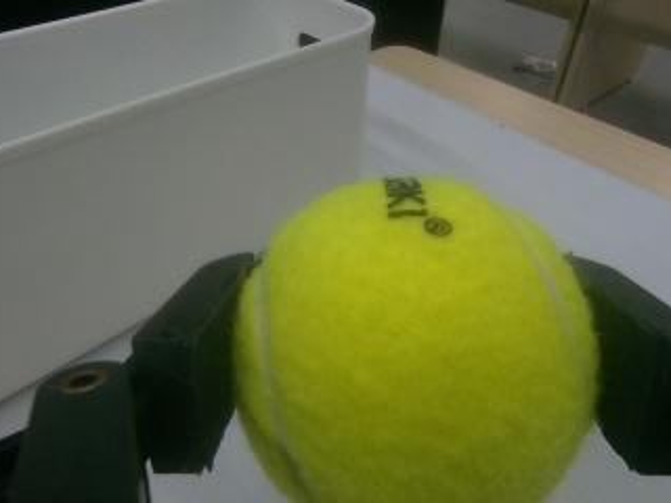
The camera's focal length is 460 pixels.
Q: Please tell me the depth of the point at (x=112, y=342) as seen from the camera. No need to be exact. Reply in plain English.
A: About 19cm.
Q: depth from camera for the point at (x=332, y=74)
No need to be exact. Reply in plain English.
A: 19cm.
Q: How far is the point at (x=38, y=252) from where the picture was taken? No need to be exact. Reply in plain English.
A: It's roughly 15cm from the lens.
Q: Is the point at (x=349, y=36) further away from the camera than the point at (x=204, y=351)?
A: yep
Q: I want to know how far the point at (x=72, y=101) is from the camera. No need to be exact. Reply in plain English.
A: It's about 22cm away.
